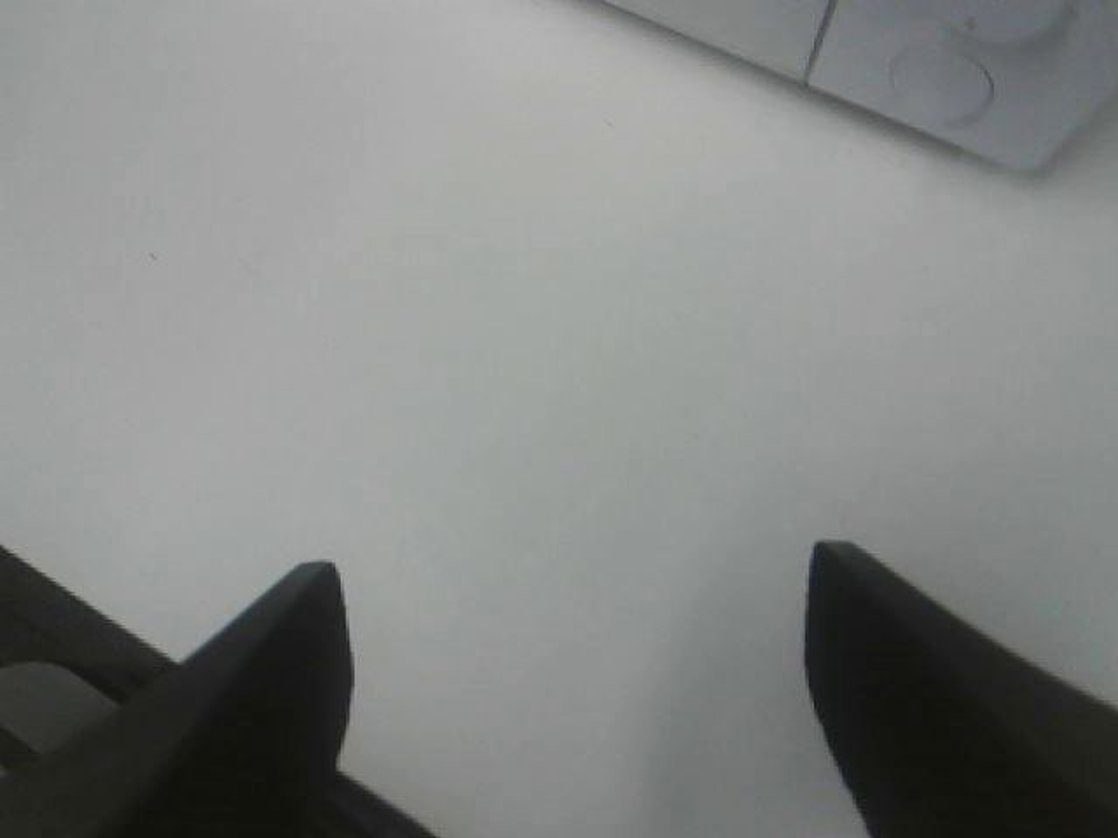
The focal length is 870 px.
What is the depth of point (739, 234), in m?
0.350
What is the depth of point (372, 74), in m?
0.391
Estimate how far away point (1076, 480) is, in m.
0.312
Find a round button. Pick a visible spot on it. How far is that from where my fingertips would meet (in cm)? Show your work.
Where the fingertips would meet: pixel (596, 681), depth: about 11.6 cm
Round button: pixel (945, 88), depth: about 30.8 cm
Ahead = object depth - fingertip depth = 30.8 - 11.6 = 19.2 cm
Right of the fingertips: about 13.0 cm
Down from the fingertips: about -14.4 cm
Total distance = sqrt(ahead^2 + right^2 + down^2) = sqrt(19.2^2 + 13.0^2 + (-14.4)^2) = 27.3 cm
